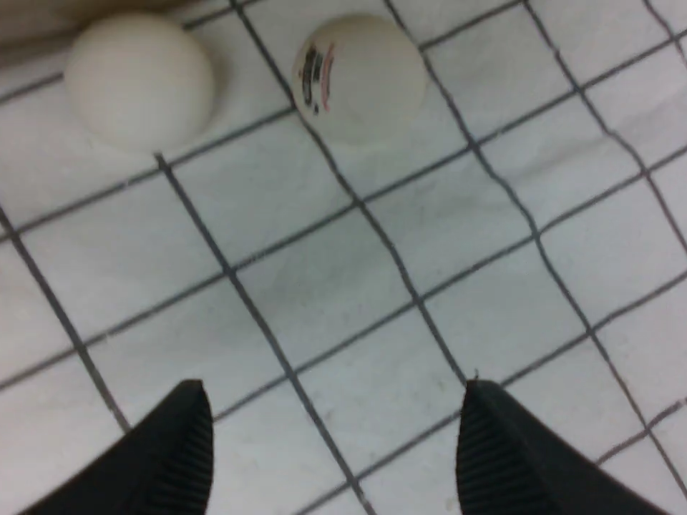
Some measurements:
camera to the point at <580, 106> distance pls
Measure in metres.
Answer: 0.239 m.
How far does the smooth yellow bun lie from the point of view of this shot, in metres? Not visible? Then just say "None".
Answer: None
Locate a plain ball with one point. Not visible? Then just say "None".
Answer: <139, 79>
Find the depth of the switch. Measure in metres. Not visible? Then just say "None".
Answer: None
